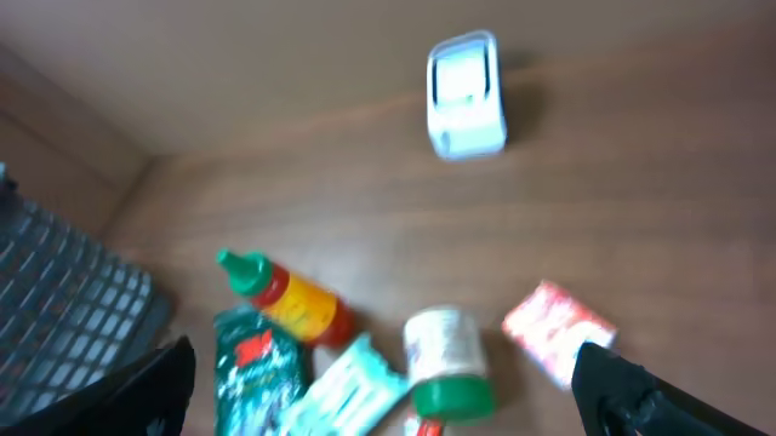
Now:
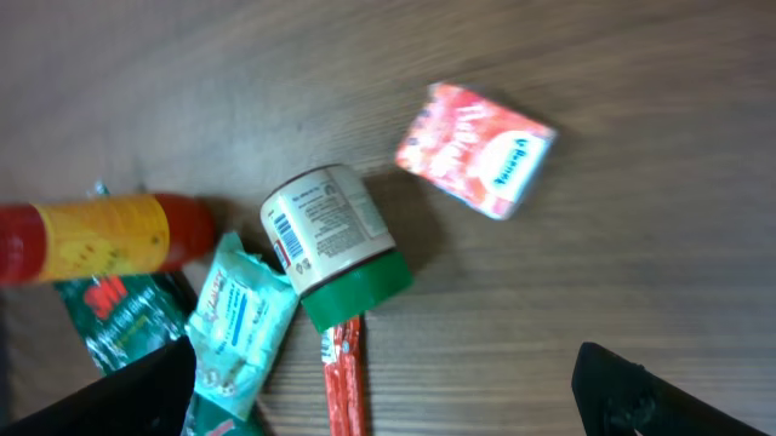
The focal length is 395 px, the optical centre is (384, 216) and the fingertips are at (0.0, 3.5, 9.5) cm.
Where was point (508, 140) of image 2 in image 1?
[583, 329]
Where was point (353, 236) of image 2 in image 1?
[466, 358]
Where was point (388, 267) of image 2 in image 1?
[480, 389]
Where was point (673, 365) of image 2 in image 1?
out of view
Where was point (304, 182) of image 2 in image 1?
[447, 312]
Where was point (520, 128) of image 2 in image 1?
[592, 322]
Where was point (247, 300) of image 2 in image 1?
[360, 388]
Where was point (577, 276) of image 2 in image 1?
out of view
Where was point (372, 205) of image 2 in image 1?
[480, 346]
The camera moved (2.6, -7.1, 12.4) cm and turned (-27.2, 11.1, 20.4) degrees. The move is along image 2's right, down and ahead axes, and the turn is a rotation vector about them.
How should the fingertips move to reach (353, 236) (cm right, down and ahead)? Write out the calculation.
Same point in image 1: (466, 358)
Lens distortion: small
With the camera's turn undone = (466, 358) rotated by (27.2, -11.1, -20.4) degrees = (396, 145)
Shift in y = 145 − 236 = -91 px
Pixels from centre = 145 − 216 = -71 px
Depth = (focal length × move down − pixels from centre × move ahead) / shift = (395 × (-7.1) − (-71) × 12.4) / (-91) = (-2804.5 − (-880.4)) / (-91) = -1924.1 / (-91) = 21.1 cm
Right of the camera = (x − centre x) × depth / focal length = (353 − 384) × 21.1 / 395 = -1.7 cm
Down from the camera = (y − centre y) × depth / focal length = (236 − 216) × 21.1 / 395 = 1.1 cm
From the fingertips = (right, down, depth) − fingertips = (-1.7, 1.1, 21.1) − (0.0, 3.5, 9.5) = (-1.7, -2.4, 11.6) cm
Would the fingertips close on that exact spot? no
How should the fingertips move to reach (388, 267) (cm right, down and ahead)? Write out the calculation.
Same point in image 1: (480, 389)
Lens distortion: small
With the camera's turn undone = (480, 389) rotated by (27.2, -11.1, -20.4) degrees = (415, 166)
Shift in y = 166 − 267 = -101 px
Pixels from centre = 166 − 216 = -50 px
Depth = (focal length × move down − pixels from centre × move ahead) / shift = (395 × (-7.1) − (-50) × 12.4) / (-101) = (-2804.5 − (-620)) / (-101) = -2184.5 / (-101) = 21.6 cm
Right of the camera = (x − centre x) × depth / focal length = (388 − 384) × 21.6 / 395 = 0.2 cm
Down from the camera = (y − centre y) × depth / focal length = (267 − 216) × 21.6 / 395 = 2.8 cm
From the fingertips = (right, down, depth) − fingertips = (0.2, 2.8, 21.6) − (0.0, 3.5, 9.5) = (0.2, -0.7, 12.1) cm
Would the fingertips close on that exact spot? no
